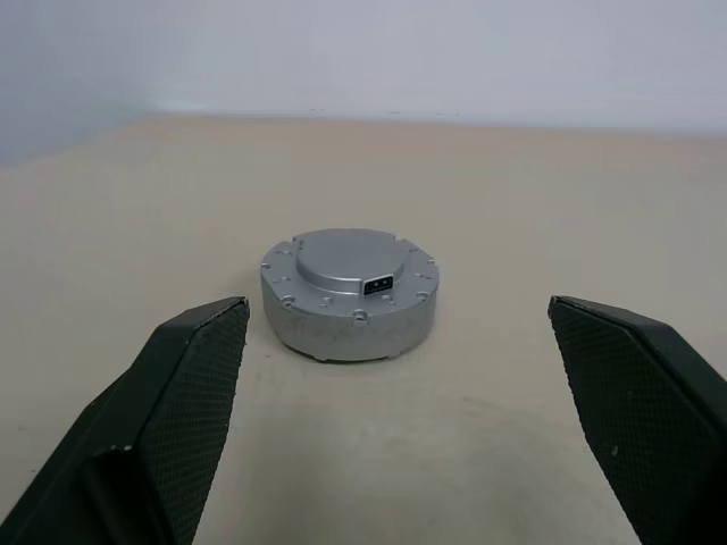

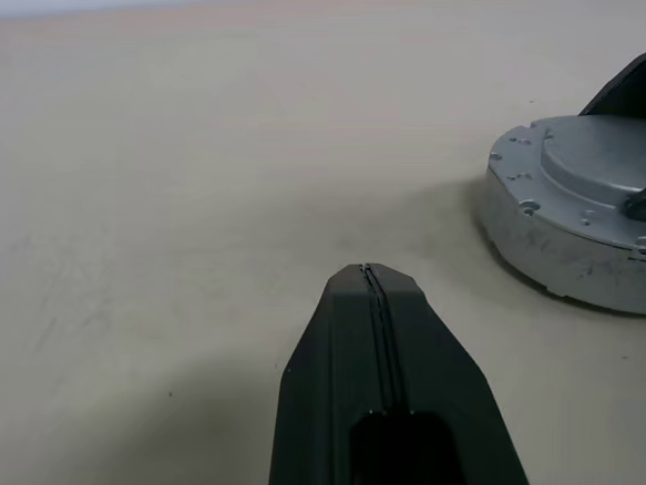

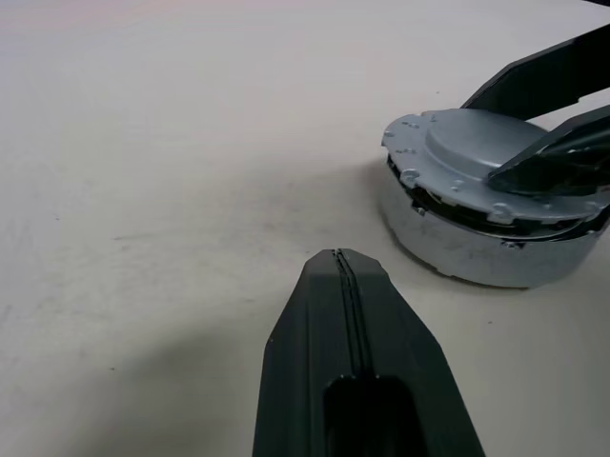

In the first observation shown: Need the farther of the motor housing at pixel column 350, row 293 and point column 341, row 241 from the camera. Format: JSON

{"result": "point column 341, row 241"}

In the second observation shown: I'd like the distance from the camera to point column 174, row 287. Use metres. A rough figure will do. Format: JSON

{"result_m": 0.17}

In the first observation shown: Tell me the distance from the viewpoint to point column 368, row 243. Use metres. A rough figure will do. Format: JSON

{"result_m": 0.24}

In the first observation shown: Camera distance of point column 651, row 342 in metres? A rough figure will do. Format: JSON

{"result_m": 0.07}

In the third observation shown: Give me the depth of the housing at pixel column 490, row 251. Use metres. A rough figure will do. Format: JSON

{"result_m": 0.15}

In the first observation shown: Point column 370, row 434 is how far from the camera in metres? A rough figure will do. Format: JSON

{"result_m": 0.18}

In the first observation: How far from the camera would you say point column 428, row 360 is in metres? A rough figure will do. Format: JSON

{"result_m": 0.22}

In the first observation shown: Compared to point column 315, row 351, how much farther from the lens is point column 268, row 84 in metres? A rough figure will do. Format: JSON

{"result_m": 0.44}

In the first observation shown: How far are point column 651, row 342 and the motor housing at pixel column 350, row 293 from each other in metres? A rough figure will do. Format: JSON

{"result_m": 0.15}

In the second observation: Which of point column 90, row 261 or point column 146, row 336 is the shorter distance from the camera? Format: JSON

{"result": "point column 146, row 336"}

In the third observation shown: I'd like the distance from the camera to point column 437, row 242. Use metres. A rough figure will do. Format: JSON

{"result_m": 0.16}

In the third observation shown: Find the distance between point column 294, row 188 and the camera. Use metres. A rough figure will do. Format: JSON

{"result_m": 0.21}

